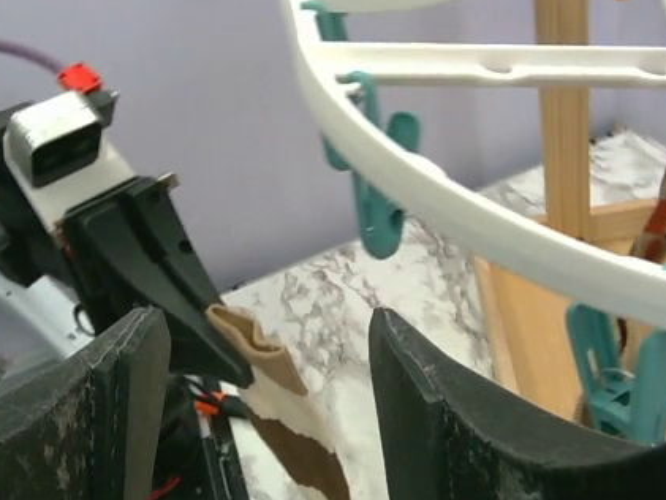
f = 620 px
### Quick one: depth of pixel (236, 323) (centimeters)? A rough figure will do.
It's roughly 31 centimeters from the lens.

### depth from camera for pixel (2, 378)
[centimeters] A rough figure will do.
That's 87 centimeters.

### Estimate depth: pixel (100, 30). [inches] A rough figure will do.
That's 27 inches.

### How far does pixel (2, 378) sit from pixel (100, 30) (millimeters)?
I'd say 523 millimeters.

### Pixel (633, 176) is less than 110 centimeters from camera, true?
yes

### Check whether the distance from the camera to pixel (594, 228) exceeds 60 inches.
no

